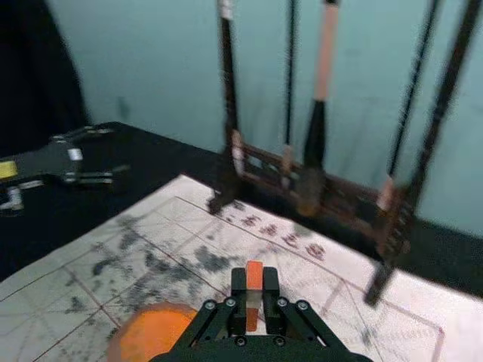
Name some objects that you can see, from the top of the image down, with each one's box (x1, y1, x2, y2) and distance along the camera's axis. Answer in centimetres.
- brown wooden brush rack: [208, 143, 410, 305]; 33.6 cm
- orange round object: [108, 302, 196, 362]; 28.9 cm

